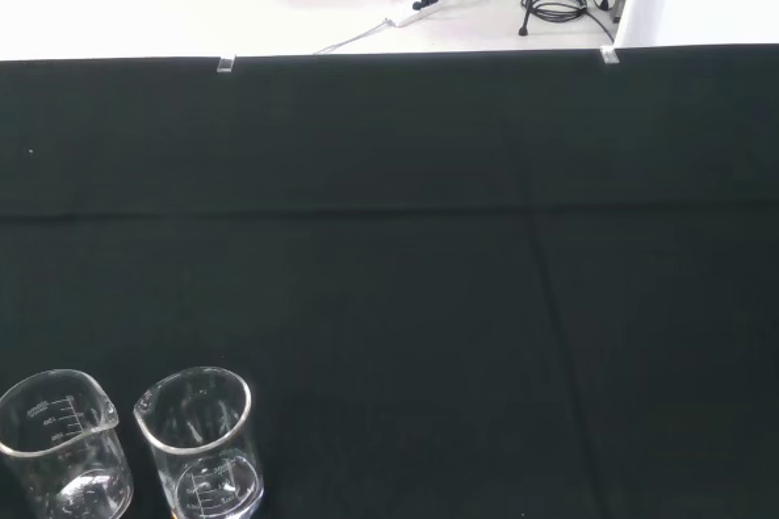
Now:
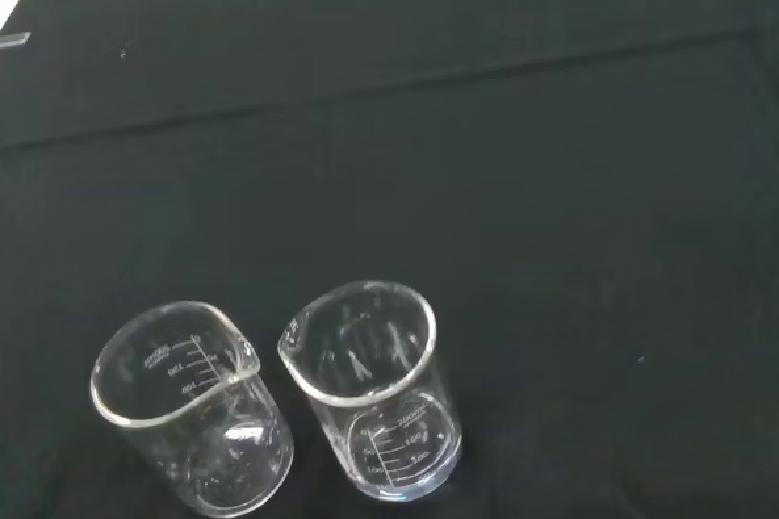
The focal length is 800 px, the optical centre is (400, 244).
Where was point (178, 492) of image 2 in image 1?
[37, 514]
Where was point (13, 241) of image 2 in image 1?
out of view
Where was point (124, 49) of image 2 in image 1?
[32, 147]
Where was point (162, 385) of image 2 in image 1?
[38, 431]
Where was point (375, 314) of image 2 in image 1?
[210, 392]
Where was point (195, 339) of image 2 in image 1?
[69, 398]
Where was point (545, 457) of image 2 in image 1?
[321, 510]
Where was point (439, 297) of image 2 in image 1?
[266, 385]
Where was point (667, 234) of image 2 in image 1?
[439, 356]
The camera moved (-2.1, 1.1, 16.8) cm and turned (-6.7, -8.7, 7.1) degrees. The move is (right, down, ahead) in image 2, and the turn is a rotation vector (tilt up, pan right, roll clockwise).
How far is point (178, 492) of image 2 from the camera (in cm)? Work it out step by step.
Match in image 1: (37, 514)
Lens distortion: small
Without the rotation = (37, 514) rotated by (6.7, 8.7, -7.1) degrees = (211, 434)
Shift in y = 434 - 492 = -58 px
Pixels from centre = 434 - 244 = 190 px
Depth = (focal length × move down - pixels from centre × move ahead) / shift = (800 × 1.1 - 190 × 16.8) / (-58) = (880 - 3192) / (-58) = -2312 / (-58) = 39.9 cm
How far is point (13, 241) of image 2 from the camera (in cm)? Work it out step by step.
Match in image 1: out of view, so can't triangulate
Estimated depth ≈ 59.3 cm
